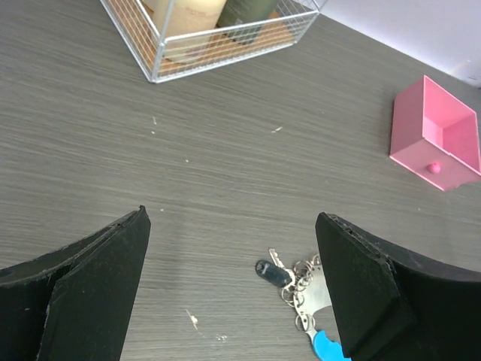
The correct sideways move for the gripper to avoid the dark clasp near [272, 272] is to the left.
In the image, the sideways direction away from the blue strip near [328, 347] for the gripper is left.
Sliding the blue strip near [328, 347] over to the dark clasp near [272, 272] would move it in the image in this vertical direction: up.
